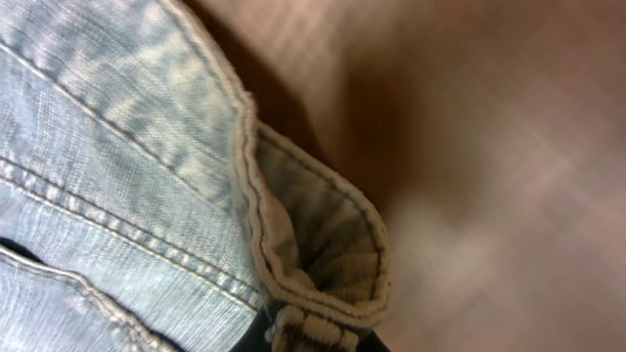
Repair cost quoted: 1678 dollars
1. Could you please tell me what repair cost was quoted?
The quoted repair cost was 1678 dollars.
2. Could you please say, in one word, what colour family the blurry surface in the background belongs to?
Brown
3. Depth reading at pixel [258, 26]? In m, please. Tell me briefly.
It's 0.079 metres away.
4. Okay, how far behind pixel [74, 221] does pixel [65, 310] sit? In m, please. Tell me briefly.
by 0.024 metres
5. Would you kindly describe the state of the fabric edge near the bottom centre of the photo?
It is bunched up and curled over into a loop.
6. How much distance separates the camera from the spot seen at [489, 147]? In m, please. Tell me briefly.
Roughly 0.078 metres from the viewpoint.
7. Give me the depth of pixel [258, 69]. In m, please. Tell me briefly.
Depth: 0.083 metres.
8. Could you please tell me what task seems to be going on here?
A gripper seems to be grasping and handling a piece of clothing by its edge.
